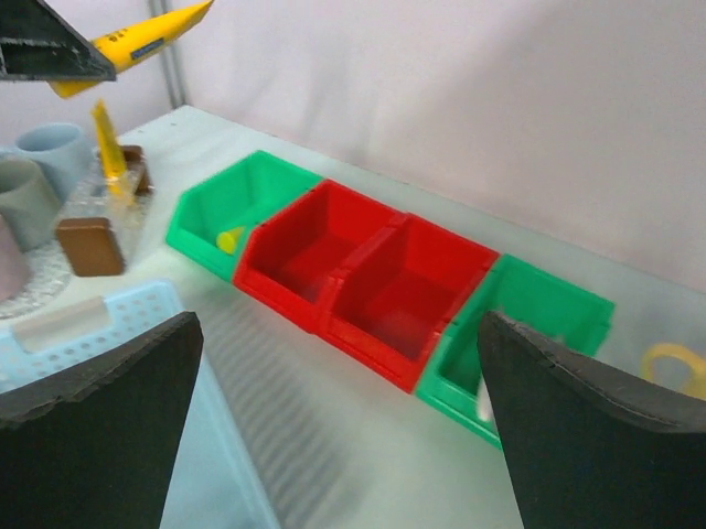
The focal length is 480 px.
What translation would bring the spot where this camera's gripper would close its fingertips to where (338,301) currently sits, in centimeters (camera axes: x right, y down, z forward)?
(-1.1, 2.0, 33.5)

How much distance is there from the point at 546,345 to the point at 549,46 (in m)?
0.55

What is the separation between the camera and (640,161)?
57.3 cm

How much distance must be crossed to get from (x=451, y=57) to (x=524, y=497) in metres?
0.61

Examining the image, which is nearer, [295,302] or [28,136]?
[295,302]

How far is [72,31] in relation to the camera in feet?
1.06

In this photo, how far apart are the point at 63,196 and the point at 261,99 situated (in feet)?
1.22

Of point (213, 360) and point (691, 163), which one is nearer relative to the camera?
point (213, 360)

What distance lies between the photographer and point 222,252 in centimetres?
55.0

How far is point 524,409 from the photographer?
0.11 meters

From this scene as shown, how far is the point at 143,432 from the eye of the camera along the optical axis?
10.5cm

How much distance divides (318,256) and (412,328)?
6.40 inches

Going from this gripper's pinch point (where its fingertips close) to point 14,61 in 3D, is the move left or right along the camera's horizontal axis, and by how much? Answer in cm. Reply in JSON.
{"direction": "left", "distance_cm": 21.6}

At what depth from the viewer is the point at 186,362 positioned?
0.13m

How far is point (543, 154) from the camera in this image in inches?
24.92

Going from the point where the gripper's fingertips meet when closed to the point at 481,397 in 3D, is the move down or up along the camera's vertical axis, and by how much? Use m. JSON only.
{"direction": "down", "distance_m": 0.096}

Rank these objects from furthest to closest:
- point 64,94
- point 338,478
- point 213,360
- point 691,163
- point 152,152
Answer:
1. point 152,152
2. point 691,163
3. point 213,360
4. point 338,478
5. point 64,94

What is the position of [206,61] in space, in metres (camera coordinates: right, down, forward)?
(-0.273, -0.378, 0.872)

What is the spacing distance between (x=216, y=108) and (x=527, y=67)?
1.965 ft

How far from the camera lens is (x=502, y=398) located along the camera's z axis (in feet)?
0.42

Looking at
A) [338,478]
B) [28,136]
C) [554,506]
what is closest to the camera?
[554,506]

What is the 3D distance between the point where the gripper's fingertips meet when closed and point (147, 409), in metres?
0.06

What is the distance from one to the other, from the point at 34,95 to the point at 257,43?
1.200 feet

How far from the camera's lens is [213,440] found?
427mm

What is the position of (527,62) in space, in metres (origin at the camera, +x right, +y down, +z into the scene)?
(0.211, -0.245, 0.579)

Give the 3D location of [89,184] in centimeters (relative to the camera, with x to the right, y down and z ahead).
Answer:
(-34.7, -10.5, 61.1)
